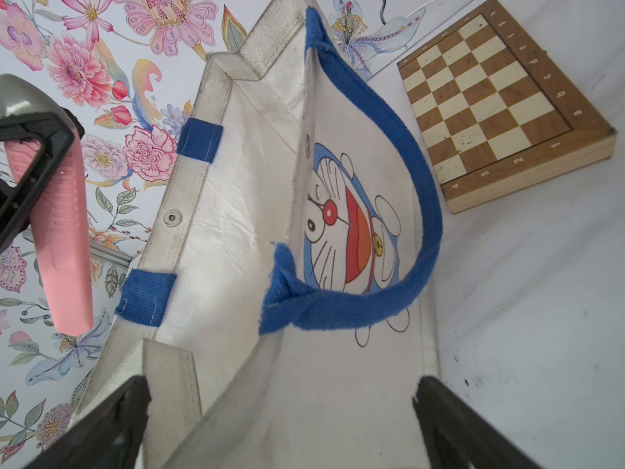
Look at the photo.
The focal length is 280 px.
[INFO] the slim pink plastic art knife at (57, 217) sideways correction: left by 135 millimetres
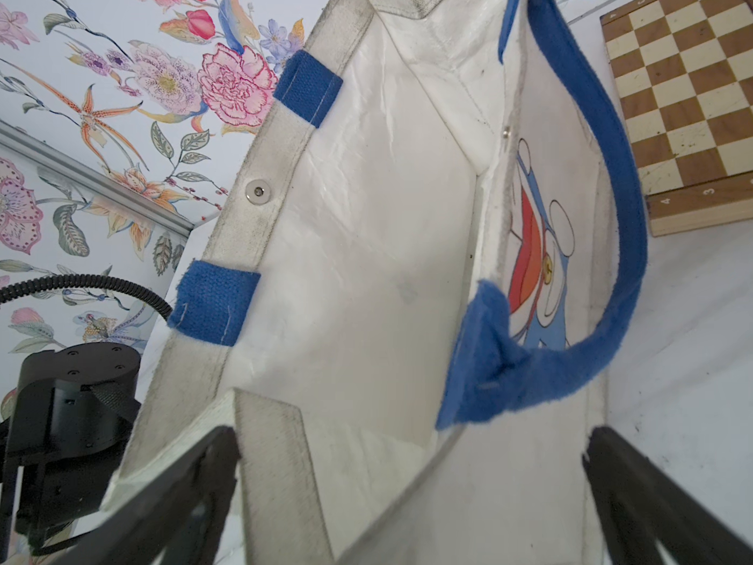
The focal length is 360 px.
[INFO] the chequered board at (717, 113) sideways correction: right by 232 millimetres
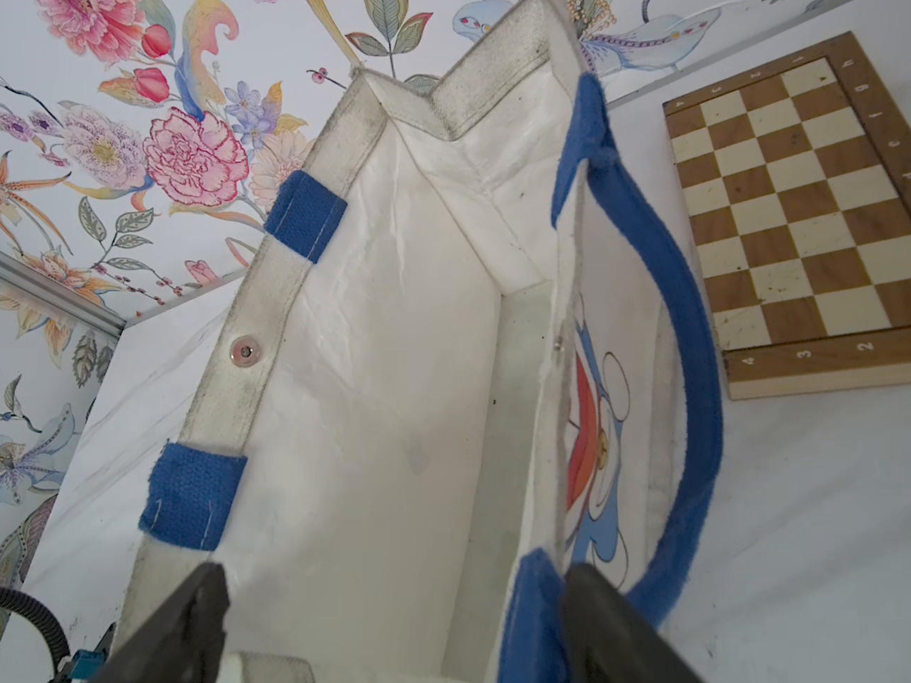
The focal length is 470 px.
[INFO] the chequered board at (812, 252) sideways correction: right by 253 millimetres
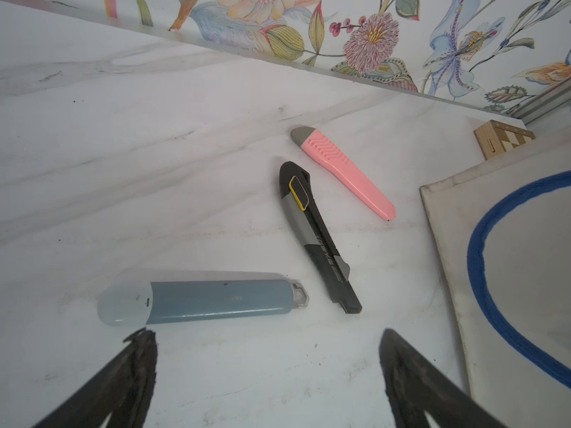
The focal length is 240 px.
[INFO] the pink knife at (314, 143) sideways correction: right by 53 millimetres
